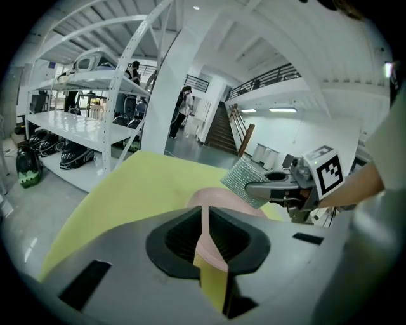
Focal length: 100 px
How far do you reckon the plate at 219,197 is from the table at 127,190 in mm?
264
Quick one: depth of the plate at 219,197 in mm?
292
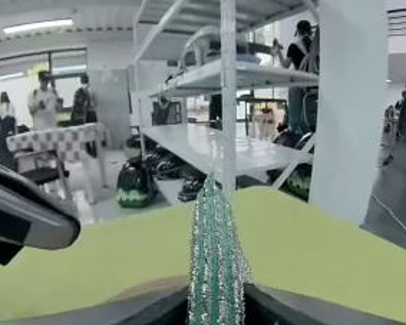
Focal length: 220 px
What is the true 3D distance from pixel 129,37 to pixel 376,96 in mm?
5217
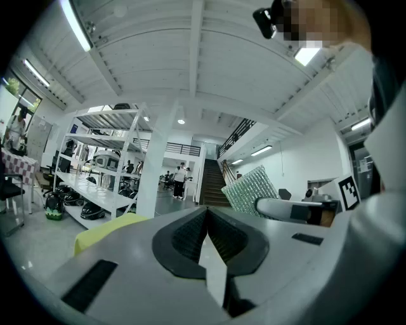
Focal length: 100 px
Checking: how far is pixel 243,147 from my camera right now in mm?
3873
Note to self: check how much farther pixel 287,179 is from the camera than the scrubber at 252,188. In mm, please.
2368
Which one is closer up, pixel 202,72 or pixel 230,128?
pixel 202,72
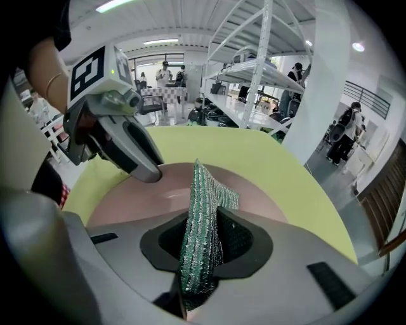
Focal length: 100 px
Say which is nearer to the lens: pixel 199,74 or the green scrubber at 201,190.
green scrubber at 201,190
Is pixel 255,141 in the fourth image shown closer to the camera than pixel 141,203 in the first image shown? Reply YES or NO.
NO
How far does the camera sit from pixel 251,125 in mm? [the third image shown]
3477
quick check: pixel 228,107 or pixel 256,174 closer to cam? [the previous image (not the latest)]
pixel 256,174
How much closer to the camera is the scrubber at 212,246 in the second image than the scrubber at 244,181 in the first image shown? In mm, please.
101
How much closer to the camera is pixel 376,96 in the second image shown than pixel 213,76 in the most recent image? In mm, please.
454
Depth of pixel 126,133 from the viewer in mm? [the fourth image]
92
